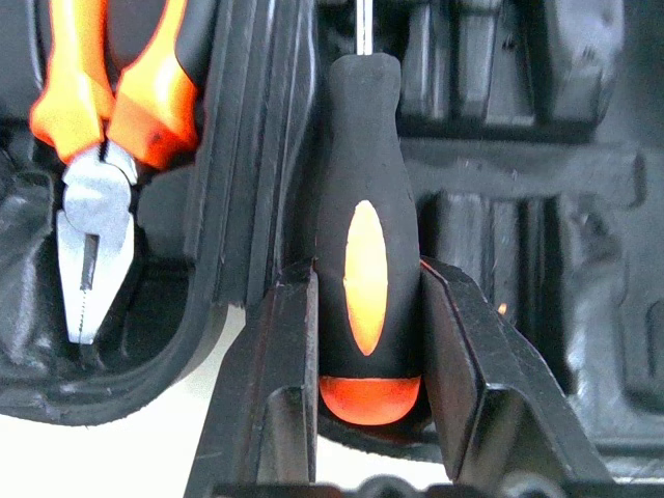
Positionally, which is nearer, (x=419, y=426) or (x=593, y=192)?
(x=419, y=426)

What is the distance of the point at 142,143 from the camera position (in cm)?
10.4

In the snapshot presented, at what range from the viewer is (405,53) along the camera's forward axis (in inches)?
4.28

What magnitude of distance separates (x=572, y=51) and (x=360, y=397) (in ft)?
0.33

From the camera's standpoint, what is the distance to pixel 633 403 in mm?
89

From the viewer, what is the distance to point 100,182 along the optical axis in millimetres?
102

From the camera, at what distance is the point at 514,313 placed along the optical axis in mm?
99

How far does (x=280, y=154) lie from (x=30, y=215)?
0.07m

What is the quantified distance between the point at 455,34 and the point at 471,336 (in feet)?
0.28

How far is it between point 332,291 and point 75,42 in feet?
0.31

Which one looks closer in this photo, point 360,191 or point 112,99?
point 360,191

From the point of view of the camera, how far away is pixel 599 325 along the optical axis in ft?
0.30

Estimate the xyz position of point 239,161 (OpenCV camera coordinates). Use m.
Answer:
(-0.022, -0.021, 0.098)

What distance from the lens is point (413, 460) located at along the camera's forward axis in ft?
0.27

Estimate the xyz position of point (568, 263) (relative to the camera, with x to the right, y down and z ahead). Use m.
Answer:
(0.055, 0.003, 0.095)

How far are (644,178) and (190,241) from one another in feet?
0.39

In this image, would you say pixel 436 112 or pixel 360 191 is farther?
pixel 436 112

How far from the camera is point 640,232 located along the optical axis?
0.10 metres

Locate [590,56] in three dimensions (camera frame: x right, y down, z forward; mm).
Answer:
(65, -49, 102)

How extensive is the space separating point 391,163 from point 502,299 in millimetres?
45

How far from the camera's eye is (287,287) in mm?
76
